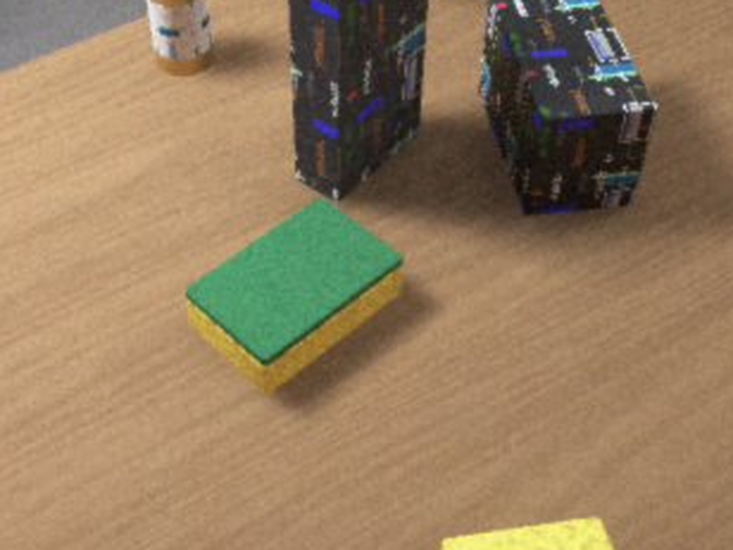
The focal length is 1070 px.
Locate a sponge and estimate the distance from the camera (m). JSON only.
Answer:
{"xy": [293, 294], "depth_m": 0.590}

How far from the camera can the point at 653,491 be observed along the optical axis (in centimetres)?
55.5

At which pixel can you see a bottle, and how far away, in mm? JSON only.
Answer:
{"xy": [177, 3], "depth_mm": 717}

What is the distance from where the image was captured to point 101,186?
2.259ft

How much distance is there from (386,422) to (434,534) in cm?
6.7

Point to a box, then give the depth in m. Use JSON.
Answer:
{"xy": [565, 101], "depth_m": 0.628}

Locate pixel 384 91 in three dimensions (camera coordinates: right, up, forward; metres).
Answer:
(0.011, 0.113, 0.657)

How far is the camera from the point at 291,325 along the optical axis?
0.576 metres

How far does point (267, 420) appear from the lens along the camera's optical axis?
57.4 cm

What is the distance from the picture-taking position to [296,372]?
0.592 m

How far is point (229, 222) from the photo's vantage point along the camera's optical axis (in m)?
0.669

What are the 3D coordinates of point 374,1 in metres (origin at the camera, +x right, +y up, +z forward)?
(0.005, 0.153, 0.596)

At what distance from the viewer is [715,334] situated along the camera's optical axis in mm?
620

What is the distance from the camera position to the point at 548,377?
1.962ft
